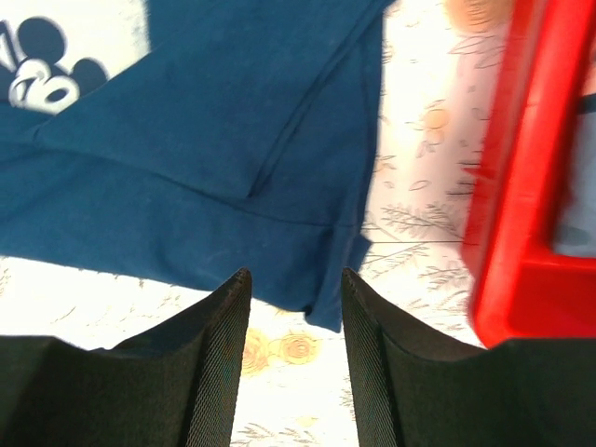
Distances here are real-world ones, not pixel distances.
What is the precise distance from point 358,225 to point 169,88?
0.449ft

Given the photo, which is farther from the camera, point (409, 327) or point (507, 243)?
point (507, 243)

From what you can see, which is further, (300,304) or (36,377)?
(300,304)

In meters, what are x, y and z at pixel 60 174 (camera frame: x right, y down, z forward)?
(-0.147, -0.033, 0.224)

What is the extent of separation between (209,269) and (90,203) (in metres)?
0.085

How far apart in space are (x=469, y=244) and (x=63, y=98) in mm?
256

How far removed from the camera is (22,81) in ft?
0.710

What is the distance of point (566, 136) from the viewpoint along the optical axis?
196mm

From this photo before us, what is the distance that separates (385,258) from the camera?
0.237m

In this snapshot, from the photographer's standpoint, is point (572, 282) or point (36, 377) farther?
point (572, 282)

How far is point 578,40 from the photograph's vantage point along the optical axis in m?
0.125

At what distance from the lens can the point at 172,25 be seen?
0.202 metres

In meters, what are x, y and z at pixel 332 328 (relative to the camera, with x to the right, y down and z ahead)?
(0.023, 0.067, 0.242)

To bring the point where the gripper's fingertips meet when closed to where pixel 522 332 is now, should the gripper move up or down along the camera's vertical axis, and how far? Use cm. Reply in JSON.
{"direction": "down", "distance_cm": 2.8}

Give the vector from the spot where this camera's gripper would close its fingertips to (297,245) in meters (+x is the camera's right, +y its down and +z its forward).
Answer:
(0.001, -0.008, 0.080)

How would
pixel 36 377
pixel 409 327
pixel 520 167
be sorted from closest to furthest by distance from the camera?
1. pixel 36 377
2. pixel 409 327
3. pixel 520 167

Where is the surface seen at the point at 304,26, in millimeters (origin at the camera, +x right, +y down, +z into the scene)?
(3, -108, 195)

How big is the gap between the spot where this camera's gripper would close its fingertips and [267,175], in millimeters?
89

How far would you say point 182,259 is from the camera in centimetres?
24.1

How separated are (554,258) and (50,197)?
1.038ft

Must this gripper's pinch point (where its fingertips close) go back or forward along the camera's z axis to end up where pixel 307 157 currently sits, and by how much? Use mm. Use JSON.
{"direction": "forward", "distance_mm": 66}

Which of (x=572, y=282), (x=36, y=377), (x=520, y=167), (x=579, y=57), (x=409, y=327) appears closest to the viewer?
(x=36, y=377)

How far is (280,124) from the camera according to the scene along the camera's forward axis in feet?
0.691

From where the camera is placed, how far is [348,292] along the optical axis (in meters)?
0.120

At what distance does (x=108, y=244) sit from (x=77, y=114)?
8.4 cm

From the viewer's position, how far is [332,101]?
0.205 meters
